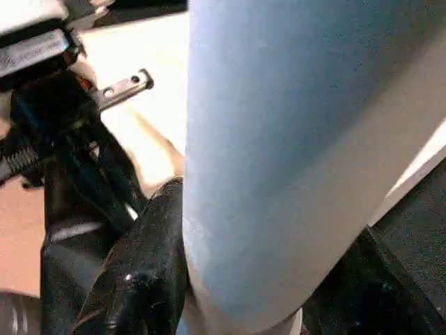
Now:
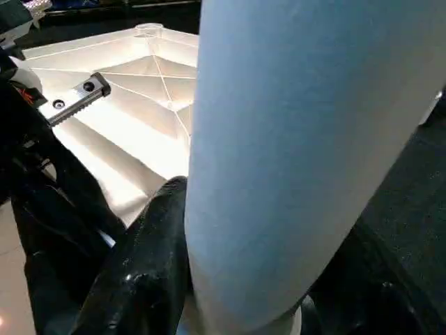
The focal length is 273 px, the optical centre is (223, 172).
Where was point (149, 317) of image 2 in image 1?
on the gripper
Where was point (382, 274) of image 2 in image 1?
on the gripper
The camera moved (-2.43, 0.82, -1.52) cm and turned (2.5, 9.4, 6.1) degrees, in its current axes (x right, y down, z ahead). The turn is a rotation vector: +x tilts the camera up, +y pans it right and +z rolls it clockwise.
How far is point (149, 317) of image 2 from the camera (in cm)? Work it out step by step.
Match in image 1: it moves with the camera, so can't triangulate
Depth ≈ 6.1 cm
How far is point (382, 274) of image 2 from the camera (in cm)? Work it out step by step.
Match in image 1: it moves with the camera, so can't triangulate
Depth ≈ 6.2 cm
